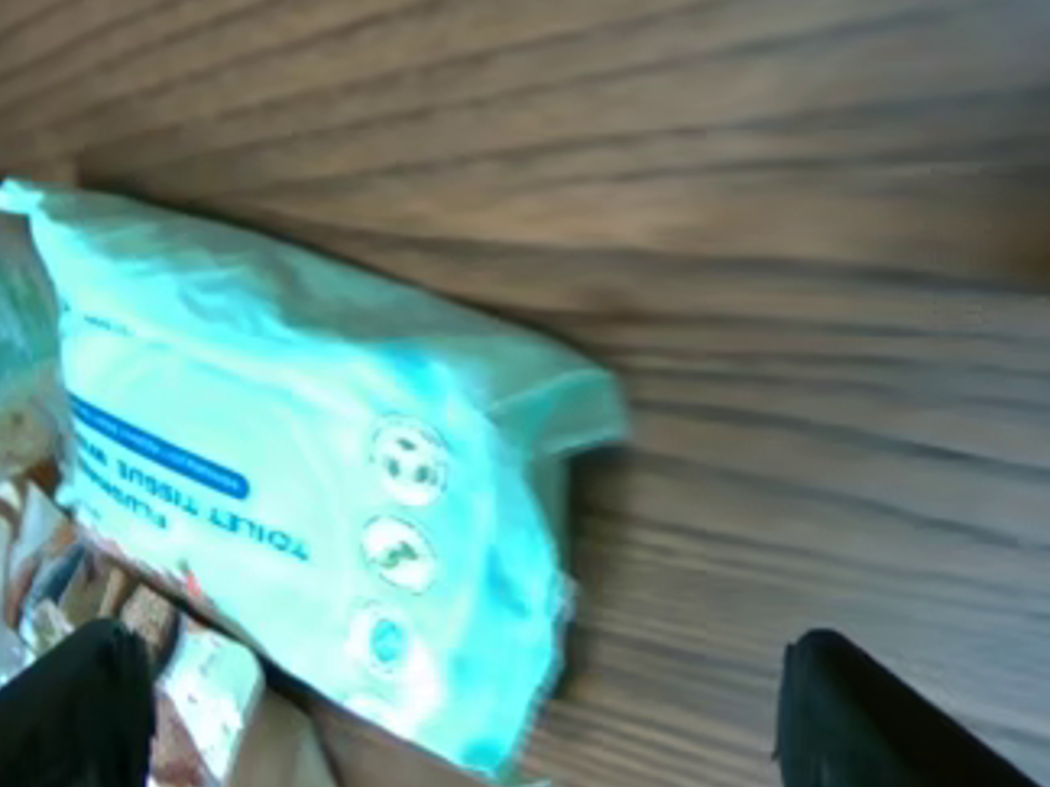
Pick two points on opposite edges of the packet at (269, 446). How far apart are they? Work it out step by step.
Actual span ≈ 6.3 cm
Opposite edges: (207, 610), (340, 262)
Span in pixels = √((340 - 207)² + (610 - 262)²) = 373 px
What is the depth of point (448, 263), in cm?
16.1
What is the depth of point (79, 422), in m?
0.186
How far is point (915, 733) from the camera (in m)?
0.071
